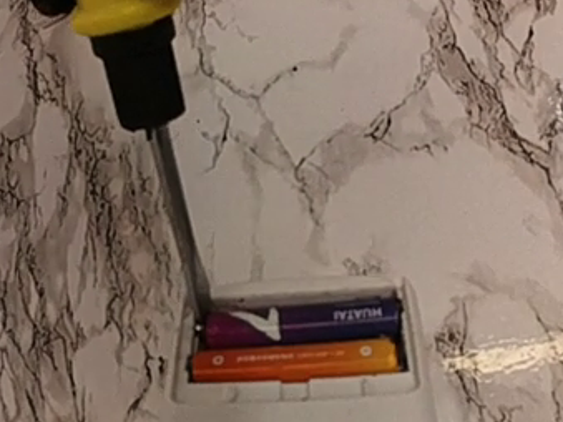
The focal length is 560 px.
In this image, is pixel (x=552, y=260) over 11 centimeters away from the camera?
yes
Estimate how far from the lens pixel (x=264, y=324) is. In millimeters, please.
121 millimeters
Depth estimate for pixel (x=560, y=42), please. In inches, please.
8.4 inches
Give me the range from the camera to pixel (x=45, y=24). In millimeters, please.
318 millimeters
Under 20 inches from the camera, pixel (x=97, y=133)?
yes
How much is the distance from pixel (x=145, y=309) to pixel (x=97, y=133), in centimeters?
9.7 centimeters
